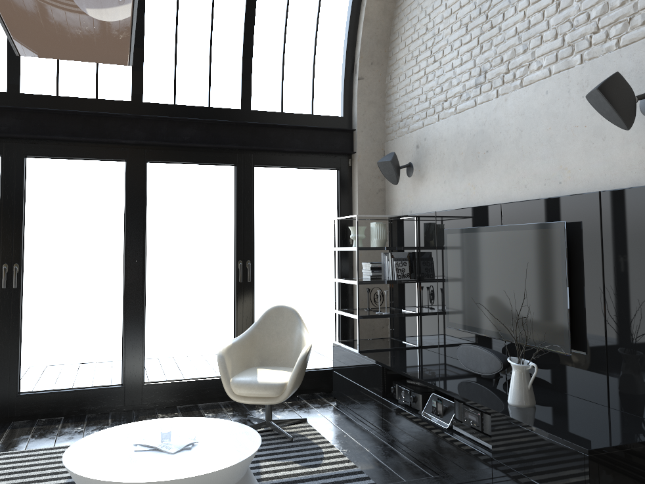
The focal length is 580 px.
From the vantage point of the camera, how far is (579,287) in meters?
3.36

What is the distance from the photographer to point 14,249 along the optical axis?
4.94 meters

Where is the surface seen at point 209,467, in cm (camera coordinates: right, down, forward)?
(-57, 115, 304)

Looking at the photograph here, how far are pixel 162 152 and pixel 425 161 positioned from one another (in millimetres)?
2414

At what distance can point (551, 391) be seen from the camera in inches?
139

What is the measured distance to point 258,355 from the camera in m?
4.93

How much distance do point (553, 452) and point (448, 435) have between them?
0.92m

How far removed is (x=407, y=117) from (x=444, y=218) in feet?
4.20

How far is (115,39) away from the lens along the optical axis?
0.57m

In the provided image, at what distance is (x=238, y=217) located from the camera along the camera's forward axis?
5.58 m

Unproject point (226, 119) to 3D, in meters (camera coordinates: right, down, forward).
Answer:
(-0.92, -1.18, 5.54)

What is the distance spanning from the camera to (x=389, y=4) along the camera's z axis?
571 cm

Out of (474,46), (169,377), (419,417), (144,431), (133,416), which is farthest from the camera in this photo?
(169,377)

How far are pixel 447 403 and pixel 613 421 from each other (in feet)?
3.57

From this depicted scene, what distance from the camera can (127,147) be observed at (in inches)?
207

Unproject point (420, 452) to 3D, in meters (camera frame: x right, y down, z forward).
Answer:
(0.64, 1.38, 3.91)

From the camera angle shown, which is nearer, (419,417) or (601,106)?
(601,106)

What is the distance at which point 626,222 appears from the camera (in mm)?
3041

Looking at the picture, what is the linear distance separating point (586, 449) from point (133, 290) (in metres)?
3.95

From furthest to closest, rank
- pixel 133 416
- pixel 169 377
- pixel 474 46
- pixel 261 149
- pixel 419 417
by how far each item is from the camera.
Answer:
pixel 169 377 > pixel 261 149 > pixel 133 416 > pixel 474 46 > pixel 419 417

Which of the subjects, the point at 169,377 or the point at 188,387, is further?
the point at 169,377

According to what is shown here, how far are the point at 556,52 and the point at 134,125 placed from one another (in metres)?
3.57

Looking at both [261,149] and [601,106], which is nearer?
[601,106]
